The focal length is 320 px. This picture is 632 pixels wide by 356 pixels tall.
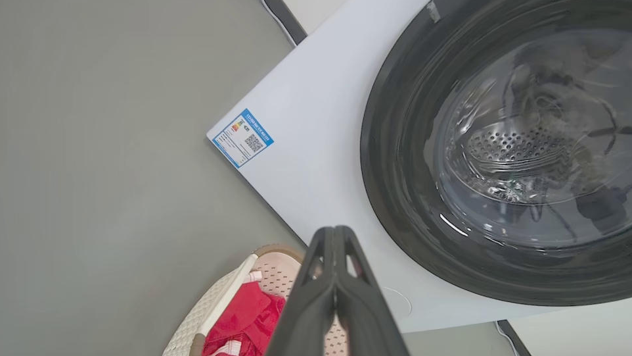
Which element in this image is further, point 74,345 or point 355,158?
point 355,158

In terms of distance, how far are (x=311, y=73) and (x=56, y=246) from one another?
1.097 ft

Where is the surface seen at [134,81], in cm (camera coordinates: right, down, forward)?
(-26.0, -13.7, 49.3)

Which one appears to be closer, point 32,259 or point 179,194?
point 32,259

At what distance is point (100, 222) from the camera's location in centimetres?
38.3

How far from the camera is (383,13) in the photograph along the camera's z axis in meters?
0.343

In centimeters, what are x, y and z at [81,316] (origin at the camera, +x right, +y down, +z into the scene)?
(-24.1, 14.1, 32.7)

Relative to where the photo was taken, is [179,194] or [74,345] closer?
[74,345]

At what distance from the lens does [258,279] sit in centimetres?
42.8

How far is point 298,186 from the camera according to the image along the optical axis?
1.635 feet

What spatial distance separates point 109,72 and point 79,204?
198 millimetres

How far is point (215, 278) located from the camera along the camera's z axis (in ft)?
1.496

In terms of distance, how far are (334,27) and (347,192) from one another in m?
0.216

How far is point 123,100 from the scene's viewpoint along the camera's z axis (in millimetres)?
469

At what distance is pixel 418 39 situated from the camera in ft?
1.060

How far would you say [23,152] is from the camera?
357mm

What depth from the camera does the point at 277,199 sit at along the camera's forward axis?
52.5 centimetres

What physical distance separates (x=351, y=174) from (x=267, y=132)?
0.131 m

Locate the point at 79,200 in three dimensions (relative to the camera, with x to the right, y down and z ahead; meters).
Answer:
(-0.267, 0.026, 0.377)

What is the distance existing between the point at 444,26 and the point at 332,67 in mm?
131

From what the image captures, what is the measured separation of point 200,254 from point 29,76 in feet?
0.935
